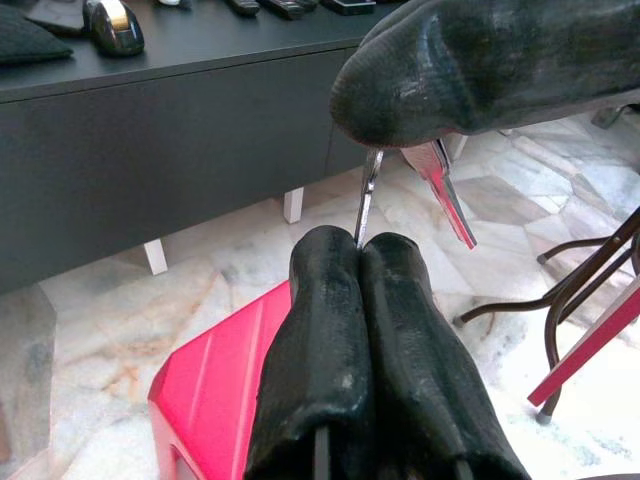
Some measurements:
As for the spot at pixel (101, 433) and the spot at pixel (34, 314), the farther away is the spot at pixel (34, 314).
The camera is separated from the spot at pixel (523, 355) by 0.963 metres.
Between the spot at pixel (200, 309) and the spot at pixel (16, 18), the object deeper in the scene is the spot at pixel (200, 309).
The spot at pixel (142, 269) appears at a camera distance of 1.009 metres.
The depth of the spot at pixel (495, 324) is 1.014 metres.
Between the spot at pixel (495, 324) and the spot at pixel (101, 433), the distance is 0.899 metres.
